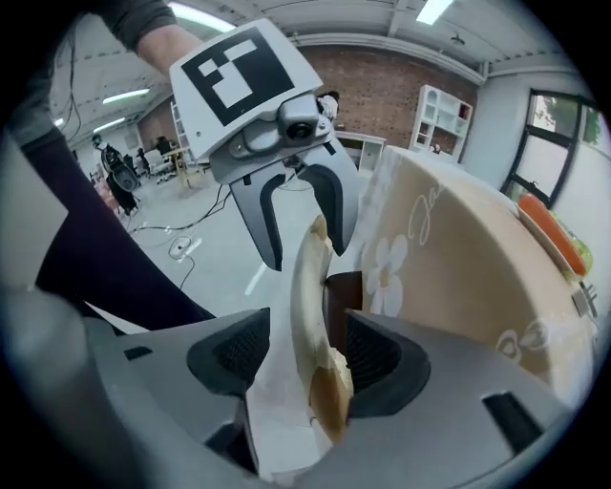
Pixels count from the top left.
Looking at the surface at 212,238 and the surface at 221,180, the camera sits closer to the surface at 221,180.
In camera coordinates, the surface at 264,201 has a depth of 5 inches.
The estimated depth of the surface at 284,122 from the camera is 3 inches.
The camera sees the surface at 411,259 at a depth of 6 inches.
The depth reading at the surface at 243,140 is 4 inches.
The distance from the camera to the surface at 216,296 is 31 inches.
